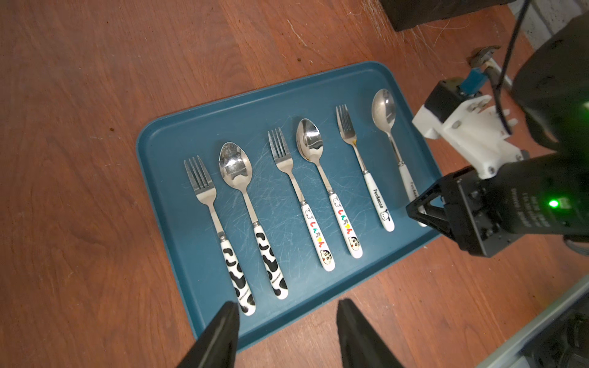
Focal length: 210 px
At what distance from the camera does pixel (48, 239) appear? 21.6 cm.
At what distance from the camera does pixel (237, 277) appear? 22.7 cm.
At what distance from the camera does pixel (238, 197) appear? 25.4 cm.
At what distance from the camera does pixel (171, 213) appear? 23.9 cm.
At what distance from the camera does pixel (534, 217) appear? 15.5 cm.
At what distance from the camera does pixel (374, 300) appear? 26.6 cm.
